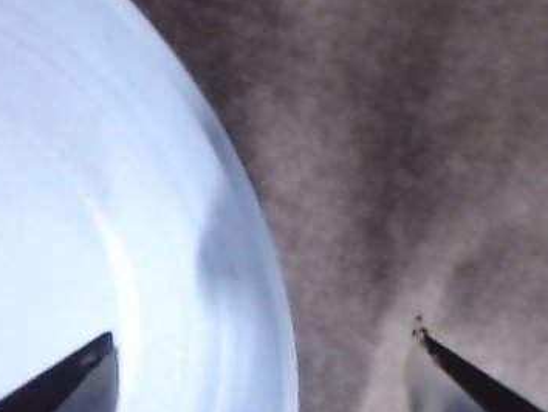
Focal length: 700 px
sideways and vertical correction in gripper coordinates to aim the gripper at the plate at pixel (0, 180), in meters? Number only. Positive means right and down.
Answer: (-0.059, -0.023)
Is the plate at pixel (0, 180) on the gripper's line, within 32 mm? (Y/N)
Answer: N.
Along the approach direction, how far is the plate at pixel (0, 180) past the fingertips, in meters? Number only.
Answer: 0.035
